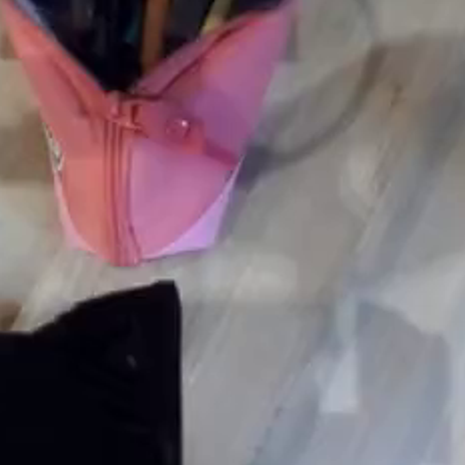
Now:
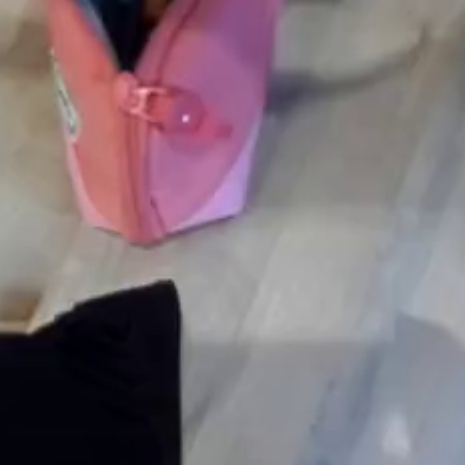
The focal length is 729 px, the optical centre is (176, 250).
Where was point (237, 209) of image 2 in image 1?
[209, 244]
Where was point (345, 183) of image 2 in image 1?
[311, 226]
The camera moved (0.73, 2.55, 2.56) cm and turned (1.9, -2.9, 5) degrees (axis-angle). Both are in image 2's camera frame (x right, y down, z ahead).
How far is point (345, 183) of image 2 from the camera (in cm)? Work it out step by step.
In image 1: (311, 226)
Lens distortion: small
Corrected for the turn = (311, 226) rotated by (-1.9, 2.9, -5) degrees = (348, 237)
Disparity in y = 237 - 183 = 54 px
Pixels from centre = 237 - 250 = -13 px
Depth = (focal length * move down - pixels from centre * move ahead) / disparity = (729 * 2.55 - (-13) * 2.56) / 54 = (1858.95 - (-33.28)) / 54 = 1892.23 / 54 = 35.0 cm
